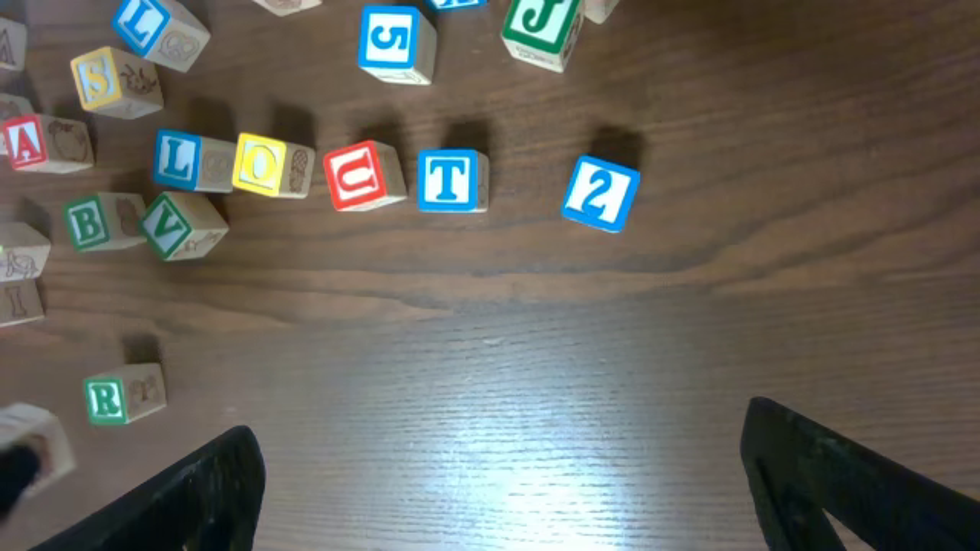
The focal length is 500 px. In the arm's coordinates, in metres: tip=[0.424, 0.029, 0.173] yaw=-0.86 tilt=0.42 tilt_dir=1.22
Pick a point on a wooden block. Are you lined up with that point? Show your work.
Wooden block: pixel (124, 391)
Spot straight below the gripper: (557, 317)
Error right in the image ~ -0.265 m
Error up in the image ~ -0.053 m
Image right, in the arm's axes = (cos(yaw), sin(yaw)) = (cos(-0.86), sin(-0.86)) = (0.652, -0.758)
Image up, in the arm's axes = (-sin(yaw), cos(yaw)) = (0.758, 0.652)
Move = error right * image right + error up * image up = -0.265 * (0.652, -0.758) + (-0.053) * (0.758, 0.652) = (-0.213, 0.166) m
New position = tip + move = (0.424, 0.029) + (-0.213, 0.166) = (0.211, 0.195) m
Length of the move = sqrt((-0.213)**2 + 0.166**2) = 0.270 m
Lined up (within 0.02 m)? 0.270 >= 0.02, so no
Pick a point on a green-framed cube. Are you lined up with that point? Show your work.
Green-framed cube: pixel (553, 28)
Spot straight below the gripper: (557, 317)
Error right in the image ~ -0.001 m
Error up in the image ~ 0.140 m
Image right, in the arm's axes = (cos(yaw), sin(yaw)) = (cos(-0.86), sin(-0.86)) = (0.652, -0.758)
Image up, in the arm's axes = (-sin(yaw), cos(yaw)) = (0.758, 0.652)
Move = error right * image right + error up * image up = -0.001 * (0.652, -0.758) + 0.140 * (0.758, 0.652) = (0.105, 0.092) m
New position = tip + move = (0.424, 0.029) + (0.105, 0.092) = (0.529, 0.121) m
Length of the move = sqrt(0.105**2 + 0.092**2) = 0.140 m
Lined up (within 0.02 m)? 0.140 >= 0.02, so no
